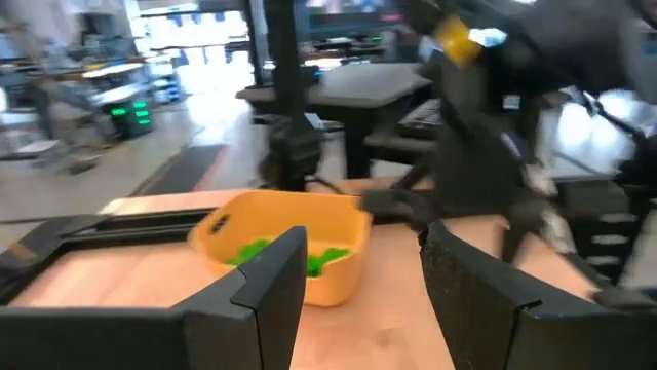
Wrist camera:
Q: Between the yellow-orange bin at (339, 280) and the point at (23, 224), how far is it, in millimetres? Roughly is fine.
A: Around 3101 mm
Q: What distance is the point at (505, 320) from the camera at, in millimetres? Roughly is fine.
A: Around 61 mm
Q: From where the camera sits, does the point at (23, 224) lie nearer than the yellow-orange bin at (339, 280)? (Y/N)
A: N
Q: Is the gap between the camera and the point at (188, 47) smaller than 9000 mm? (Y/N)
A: Y
